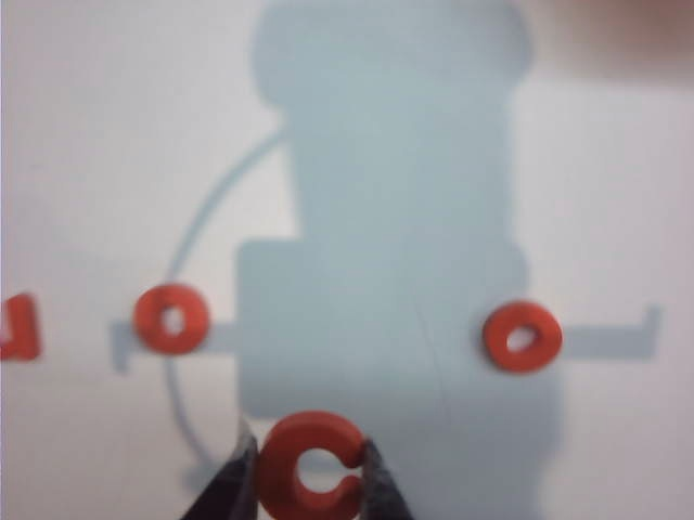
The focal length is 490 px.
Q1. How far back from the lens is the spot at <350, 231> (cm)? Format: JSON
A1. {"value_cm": 16.7}

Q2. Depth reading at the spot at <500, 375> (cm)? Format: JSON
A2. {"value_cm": 17.5}

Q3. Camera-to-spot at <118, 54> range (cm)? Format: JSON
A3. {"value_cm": 15.7}

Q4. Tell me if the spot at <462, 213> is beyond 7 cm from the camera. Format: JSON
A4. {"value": true}

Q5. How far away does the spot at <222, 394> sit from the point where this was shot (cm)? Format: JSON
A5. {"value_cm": 17.8}

